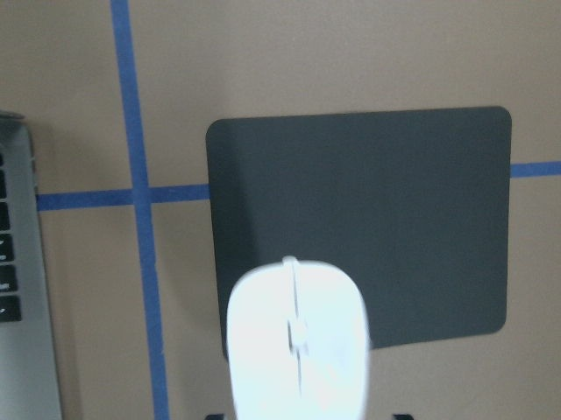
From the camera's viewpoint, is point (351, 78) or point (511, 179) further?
point (511, 179)

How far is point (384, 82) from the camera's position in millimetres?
256

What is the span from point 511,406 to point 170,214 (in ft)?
0.930

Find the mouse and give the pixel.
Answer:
[297, 342]

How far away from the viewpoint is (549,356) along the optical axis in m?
0.300

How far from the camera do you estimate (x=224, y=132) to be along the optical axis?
0.246m

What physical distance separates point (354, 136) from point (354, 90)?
2.8cm

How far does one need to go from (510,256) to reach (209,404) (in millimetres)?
230

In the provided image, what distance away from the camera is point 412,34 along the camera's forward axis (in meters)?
0.254

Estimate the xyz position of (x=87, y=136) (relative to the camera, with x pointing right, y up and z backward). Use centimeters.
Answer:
(-11.2, 4.4, -23.5)

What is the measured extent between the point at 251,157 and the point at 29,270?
0.145m

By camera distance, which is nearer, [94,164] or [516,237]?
[94,164]

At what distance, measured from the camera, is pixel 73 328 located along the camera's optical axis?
9.78 inches

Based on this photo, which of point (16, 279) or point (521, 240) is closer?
point (16, 279)

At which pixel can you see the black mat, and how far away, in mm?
(394, 220), 269 mm

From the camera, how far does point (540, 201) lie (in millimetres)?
282

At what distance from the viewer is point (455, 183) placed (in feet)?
0.890

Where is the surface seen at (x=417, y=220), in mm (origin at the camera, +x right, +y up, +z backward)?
(91, -6, -271)

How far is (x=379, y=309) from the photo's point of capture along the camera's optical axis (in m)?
0.276
